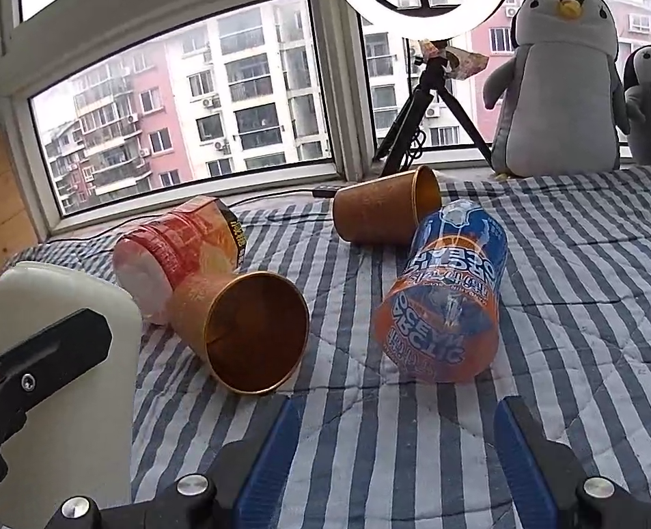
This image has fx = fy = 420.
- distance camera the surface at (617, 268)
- About 27.1 cm from the camera.
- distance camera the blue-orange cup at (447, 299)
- About 19.4 cm from the camera.
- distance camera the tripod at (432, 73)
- About 46.2 cm from the camera.
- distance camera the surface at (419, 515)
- About 15.1 cm from the camera.
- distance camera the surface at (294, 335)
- About 26.5 cm from the camera.
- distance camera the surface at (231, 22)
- About 57.4 cm from the camera.
